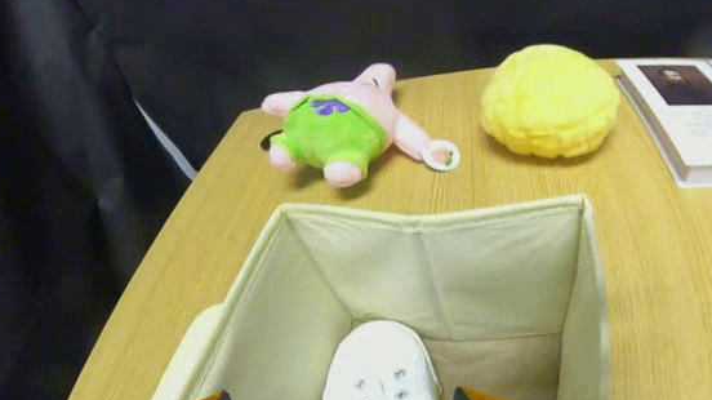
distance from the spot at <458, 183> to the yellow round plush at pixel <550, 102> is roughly 14.8 cm
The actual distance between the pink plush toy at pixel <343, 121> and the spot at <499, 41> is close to 40.8 cm.
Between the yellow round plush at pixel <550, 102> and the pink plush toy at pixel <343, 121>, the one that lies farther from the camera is the pink plush toy.
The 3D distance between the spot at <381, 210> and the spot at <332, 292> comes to 17.7 cm.
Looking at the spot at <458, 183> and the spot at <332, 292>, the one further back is the spot at <458, 183>.
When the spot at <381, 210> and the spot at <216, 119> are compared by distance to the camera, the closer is the spot at <381, 210>.
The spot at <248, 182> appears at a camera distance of 63.1 cm.
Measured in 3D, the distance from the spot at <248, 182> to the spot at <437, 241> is 45.0 cm.
